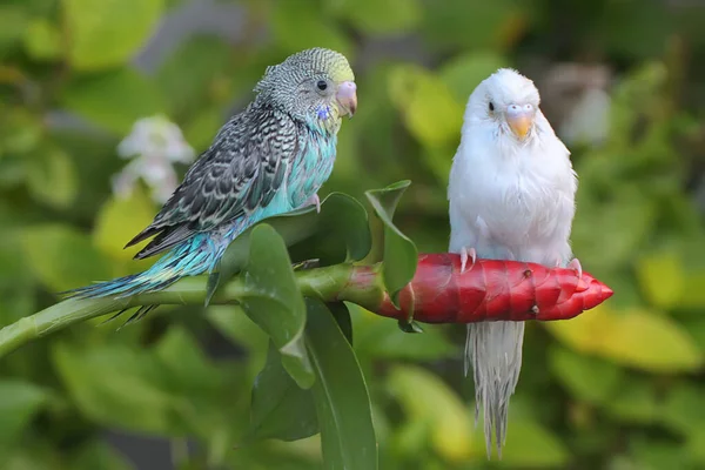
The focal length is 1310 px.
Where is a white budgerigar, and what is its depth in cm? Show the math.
Pixel: (508, 220)
Endpoints: (497, 449), (515, 72)
Apparent size = √((515 − 497)² + (449 − 72)²) = 377 px
Actual size ≈ 17.9 cm
Depth = focal length × actual size ÷ apparent size = 1310 × 17.9 ÷ 377 = 62.2 cm
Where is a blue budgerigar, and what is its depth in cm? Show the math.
Pixel: (249, 170)
Endpoints: (127, 295), (348, 65)
Apparent size = √((348 − 127)² + (295 − 65)²) = 319 px
Actual size ≈ 14.2 cm
Depth = focal length × actual size ÷ apparent size = 1310 × 14.2 ÷ 319 = 58.3 cm
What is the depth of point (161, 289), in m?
0.552
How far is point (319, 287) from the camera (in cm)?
54.6
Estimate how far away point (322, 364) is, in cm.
56.8
